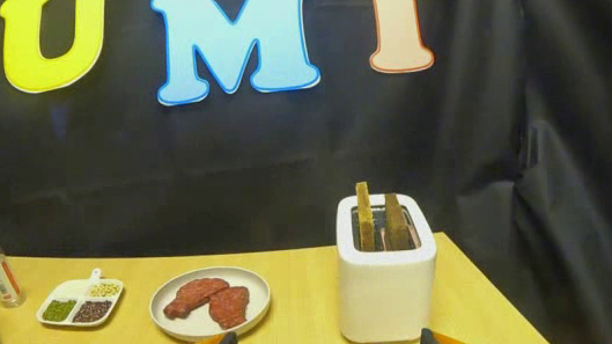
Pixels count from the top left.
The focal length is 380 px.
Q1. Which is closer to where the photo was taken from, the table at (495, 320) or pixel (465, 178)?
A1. table at (495, 320)

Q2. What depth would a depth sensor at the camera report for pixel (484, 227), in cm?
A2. 90.6

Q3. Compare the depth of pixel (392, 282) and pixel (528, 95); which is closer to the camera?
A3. pixel (392, 282)

